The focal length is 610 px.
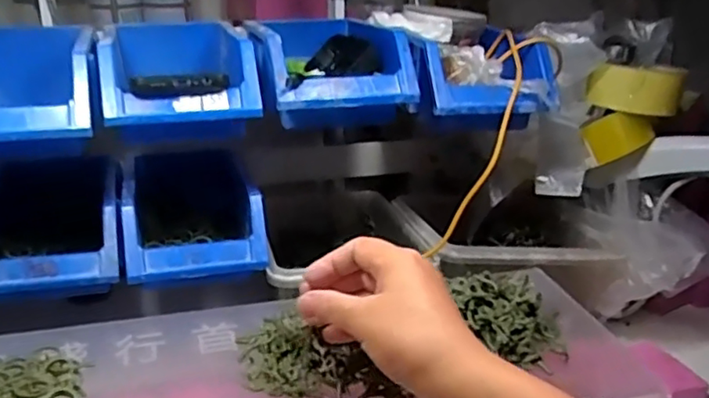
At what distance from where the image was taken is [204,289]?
0.717 m

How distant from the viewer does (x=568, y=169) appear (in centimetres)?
61.9

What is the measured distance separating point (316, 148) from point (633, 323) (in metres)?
0.413

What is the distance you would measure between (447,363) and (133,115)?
0.292 metres

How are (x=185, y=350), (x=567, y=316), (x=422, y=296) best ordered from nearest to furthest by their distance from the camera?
(x=422, y=296)
(x=185, y=350)
(x=567, y=316)

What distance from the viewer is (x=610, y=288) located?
62.6 centimetres

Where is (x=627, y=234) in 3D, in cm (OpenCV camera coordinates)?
(26.3, 3.5, 62.1)

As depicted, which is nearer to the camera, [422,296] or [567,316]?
[422,296]

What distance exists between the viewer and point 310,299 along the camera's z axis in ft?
1.249

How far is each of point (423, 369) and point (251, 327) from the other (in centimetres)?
20.1

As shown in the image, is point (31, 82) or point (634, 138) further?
point (634, 138)

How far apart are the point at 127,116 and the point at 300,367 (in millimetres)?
225

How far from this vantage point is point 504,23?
0.969 meters

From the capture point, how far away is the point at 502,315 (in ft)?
1.516

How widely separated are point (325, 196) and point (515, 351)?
0.322 metres

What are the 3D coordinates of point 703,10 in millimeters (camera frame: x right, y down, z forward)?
(649, -353, 1216)

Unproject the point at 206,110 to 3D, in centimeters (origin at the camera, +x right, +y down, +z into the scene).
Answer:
(-11.5, -6.9, 46.1)

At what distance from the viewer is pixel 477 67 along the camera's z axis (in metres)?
0.557

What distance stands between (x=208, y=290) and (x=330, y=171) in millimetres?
206

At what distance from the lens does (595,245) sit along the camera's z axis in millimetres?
654

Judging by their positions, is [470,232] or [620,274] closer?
[620,274]

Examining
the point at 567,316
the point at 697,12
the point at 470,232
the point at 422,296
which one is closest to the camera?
the point at 422,296

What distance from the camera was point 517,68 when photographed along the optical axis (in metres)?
0.548
